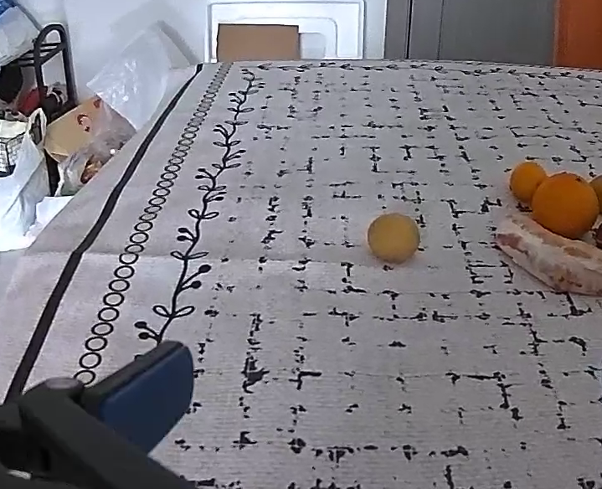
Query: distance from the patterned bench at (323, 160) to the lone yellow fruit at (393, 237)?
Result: Roughly 12.4 centimeters.
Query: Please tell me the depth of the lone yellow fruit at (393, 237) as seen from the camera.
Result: Approximately 33.0 centimeters.
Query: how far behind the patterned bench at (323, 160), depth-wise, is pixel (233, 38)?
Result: 134.9 centimeters farther.
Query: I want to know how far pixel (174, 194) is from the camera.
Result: That's 39.8 centimeters.
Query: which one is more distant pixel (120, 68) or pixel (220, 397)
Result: Pixel (120, 68), it's more distant.
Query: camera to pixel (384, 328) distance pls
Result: Roughly 29.3 centimeters.
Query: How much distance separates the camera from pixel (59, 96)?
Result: Close to 188.9 centimeters.
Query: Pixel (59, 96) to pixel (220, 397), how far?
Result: ~187.7 centimeters
